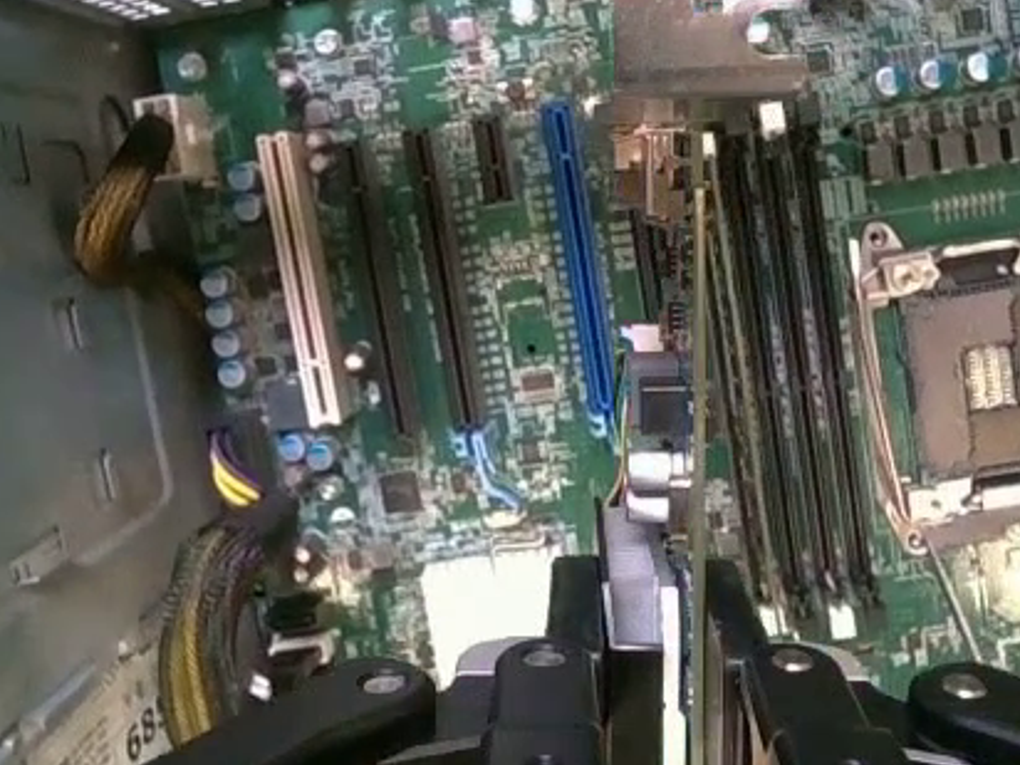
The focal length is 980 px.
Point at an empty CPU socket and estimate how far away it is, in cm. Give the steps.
Location: (996, 380)
Opposite edges: (972, 240), (1015, 509)
Size in pixels = sqrt((1015 - 972)^2 + (509 - 240)^2) = 272 px
True size: about 8.2 cm
Distance from the camera = focal length * true size / size in pixels = 980 * 8.2 / 272 = 29.5 cm
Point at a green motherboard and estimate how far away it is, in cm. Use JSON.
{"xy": [501, 328], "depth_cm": 29.4}
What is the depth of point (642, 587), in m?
0.134
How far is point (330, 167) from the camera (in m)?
0.283
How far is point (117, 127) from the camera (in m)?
0.276
